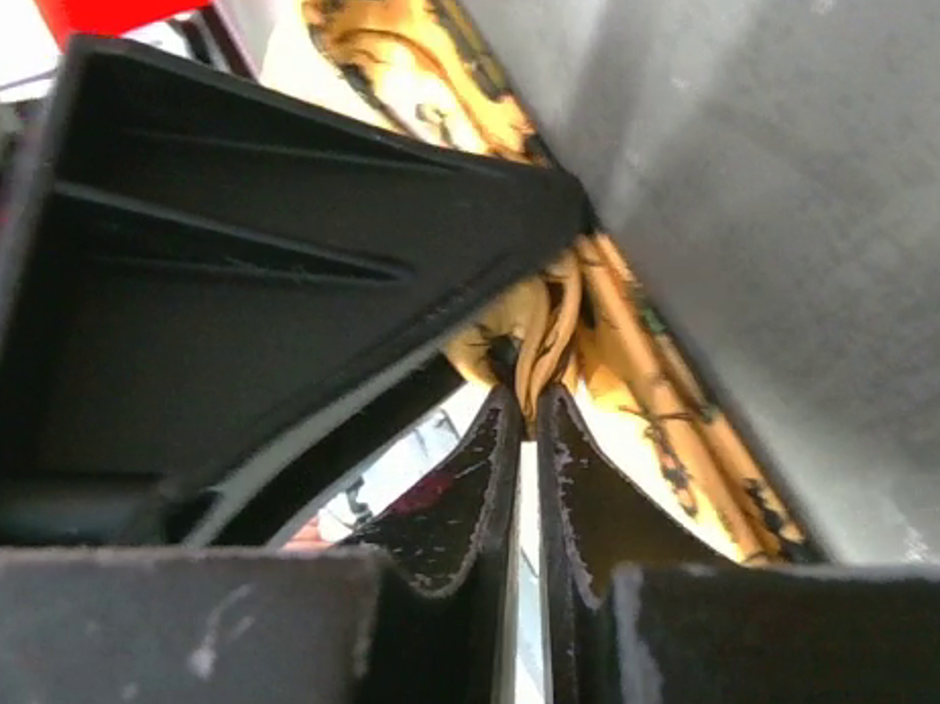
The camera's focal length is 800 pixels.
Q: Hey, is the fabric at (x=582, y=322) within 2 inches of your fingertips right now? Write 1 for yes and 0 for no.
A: 1
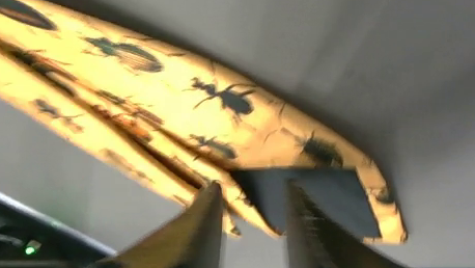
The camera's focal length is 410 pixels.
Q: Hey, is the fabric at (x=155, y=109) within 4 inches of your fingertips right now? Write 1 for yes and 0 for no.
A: 1
